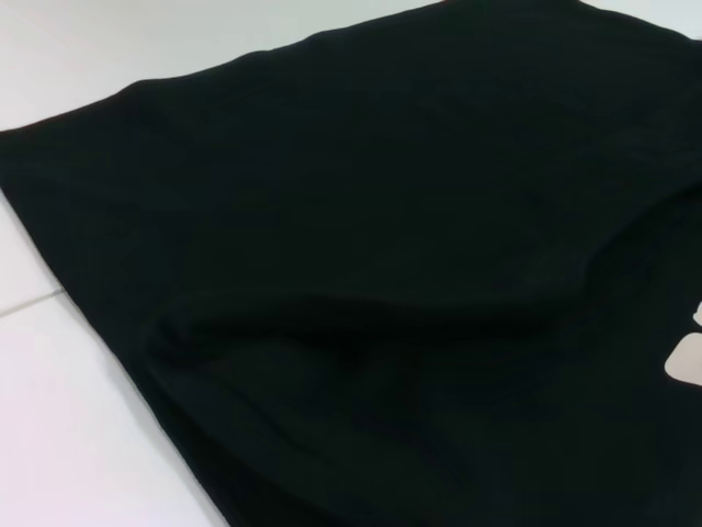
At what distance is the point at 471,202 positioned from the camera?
388 mm

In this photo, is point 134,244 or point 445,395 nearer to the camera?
point 445,395

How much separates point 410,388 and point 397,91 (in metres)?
0.281

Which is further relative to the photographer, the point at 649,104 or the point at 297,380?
the point at 649,104

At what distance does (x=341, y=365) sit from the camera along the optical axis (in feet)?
0.953

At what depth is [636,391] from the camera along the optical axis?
0.915 feet

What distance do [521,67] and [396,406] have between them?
35.3 cm

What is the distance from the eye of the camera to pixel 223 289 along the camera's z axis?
0.328m

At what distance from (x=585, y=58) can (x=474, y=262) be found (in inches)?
11.24

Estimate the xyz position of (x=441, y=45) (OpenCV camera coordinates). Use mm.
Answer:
(81, -185, 560)

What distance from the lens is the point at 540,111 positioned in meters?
0.472

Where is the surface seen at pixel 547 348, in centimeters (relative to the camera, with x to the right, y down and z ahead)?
(9.1, 3.6, 30.0)

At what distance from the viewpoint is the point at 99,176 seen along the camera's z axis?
1.345 feet

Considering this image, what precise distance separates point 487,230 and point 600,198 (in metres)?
0.074

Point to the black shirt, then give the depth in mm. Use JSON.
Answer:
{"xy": [362, 253], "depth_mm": 352}

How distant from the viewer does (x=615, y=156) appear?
0.424 meters

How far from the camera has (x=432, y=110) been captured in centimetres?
47.2

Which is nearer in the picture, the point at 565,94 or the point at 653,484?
the point at 653,484
